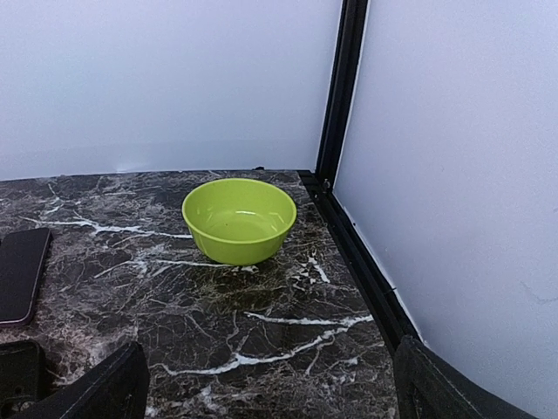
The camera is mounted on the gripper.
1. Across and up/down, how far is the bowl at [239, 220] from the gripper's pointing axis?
Shift 3.6 centimeters left and 6.6 centimeters down.
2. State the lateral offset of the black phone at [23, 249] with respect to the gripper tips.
28.2 centimeters left, approximately.
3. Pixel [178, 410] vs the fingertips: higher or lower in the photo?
In the photo, pixel [178, 410] appears lower than the fingertips.
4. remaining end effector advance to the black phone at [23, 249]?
About 15.0 centimeters.
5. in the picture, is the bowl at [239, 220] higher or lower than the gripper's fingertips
In the picture, the bowl at [239, 220] appears higher than the gripper's fingertips.
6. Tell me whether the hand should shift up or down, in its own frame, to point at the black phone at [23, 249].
Move down.
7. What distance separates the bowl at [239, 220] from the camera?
33.2 centimeters or so.
